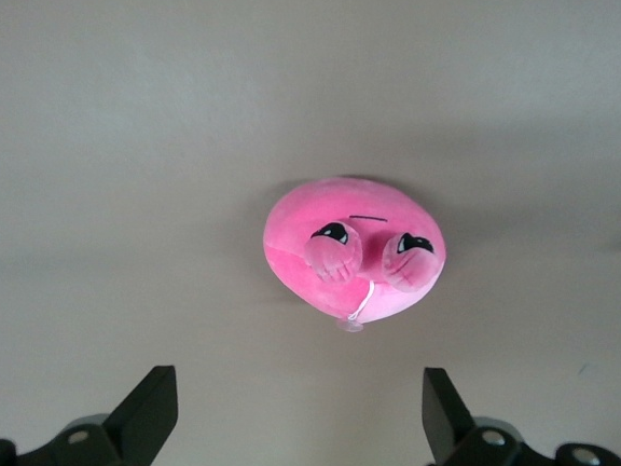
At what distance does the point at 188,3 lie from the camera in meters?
0.451

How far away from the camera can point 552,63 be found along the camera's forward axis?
455 mm

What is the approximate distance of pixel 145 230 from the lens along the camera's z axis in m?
0.520

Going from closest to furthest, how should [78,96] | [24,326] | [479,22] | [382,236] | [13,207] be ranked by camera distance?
[382,236], [479,22], [78,96], [13,207], [24,326]

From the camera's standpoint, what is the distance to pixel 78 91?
0.479 meters

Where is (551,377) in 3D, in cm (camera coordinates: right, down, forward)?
(33.2, 19.8, 55.9)

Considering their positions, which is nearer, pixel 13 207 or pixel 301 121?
pixel 301 121

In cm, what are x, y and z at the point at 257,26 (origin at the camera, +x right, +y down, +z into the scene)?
(-5.8, -22.5, 45.5)

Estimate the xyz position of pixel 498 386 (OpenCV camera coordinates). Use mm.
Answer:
(260, 213, 565)

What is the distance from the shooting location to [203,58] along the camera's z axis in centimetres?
46.6

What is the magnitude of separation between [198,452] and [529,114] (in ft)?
2.066

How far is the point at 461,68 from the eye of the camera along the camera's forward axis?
0.459m

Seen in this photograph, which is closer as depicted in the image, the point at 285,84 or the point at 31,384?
the point at 285,84

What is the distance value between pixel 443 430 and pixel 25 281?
22.89 inches

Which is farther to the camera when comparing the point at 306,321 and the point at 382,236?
the point at 306,321

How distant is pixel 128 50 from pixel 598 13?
1.691ft

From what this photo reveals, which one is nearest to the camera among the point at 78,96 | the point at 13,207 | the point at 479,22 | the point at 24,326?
the point at 479,22

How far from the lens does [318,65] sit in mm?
464

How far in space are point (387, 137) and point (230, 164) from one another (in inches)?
7.35

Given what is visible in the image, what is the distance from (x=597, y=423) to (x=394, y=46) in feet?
1.921

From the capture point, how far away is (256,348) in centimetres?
55.9

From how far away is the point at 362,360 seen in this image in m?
0.559

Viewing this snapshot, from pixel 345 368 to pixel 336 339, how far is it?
46mm
